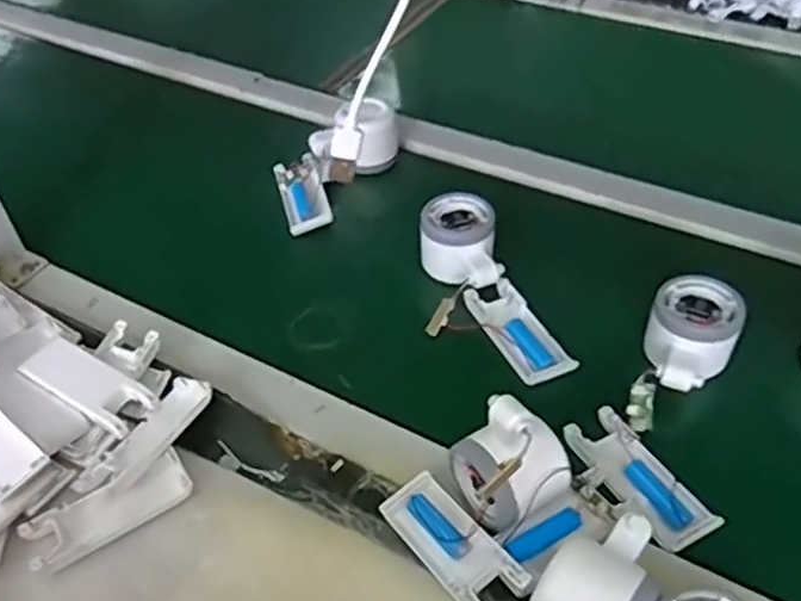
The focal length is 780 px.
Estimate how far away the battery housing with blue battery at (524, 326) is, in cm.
59.1
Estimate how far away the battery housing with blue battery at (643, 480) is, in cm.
49.2
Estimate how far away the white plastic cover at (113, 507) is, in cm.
49.2
